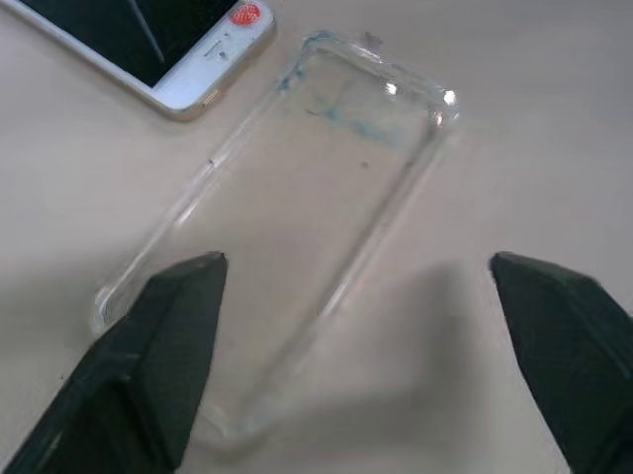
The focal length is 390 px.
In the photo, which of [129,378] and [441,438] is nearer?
[129,378]

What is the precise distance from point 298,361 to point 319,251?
0.105 ft

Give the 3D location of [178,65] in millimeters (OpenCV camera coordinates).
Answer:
(-47, -59, 131)

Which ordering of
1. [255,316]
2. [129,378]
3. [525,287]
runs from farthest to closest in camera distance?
[255,316] → [525,287] → [129,378]

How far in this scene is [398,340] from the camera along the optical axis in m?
0.105

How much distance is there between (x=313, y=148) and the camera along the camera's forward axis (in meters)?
0.127

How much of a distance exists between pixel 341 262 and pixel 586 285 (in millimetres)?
61

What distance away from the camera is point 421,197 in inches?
4.69

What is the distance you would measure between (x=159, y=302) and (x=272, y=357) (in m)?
0.046

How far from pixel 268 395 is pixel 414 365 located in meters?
0.039

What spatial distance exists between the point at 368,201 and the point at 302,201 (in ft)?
0.067

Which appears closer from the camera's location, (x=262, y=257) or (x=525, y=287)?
(x=525, y=287)

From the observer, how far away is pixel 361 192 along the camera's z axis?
0.122 m

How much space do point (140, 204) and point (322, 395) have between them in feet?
0.259

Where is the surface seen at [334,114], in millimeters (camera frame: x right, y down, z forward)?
(6, -42, 131)

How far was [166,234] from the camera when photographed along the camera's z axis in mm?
118

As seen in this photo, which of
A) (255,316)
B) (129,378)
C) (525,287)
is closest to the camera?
(129,378)

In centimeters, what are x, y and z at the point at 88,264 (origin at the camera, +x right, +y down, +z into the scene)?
(-6.7, 0.8, 11.4)

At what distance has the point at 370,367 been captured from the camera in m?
0.103

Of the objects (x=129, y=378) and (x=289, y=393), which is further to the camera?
(x=289, y=393)

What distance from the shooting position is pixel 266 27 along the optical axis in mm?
136

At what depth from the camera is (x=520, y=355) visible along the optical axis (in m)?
0.084

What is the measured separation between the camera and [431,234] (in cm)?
11.5
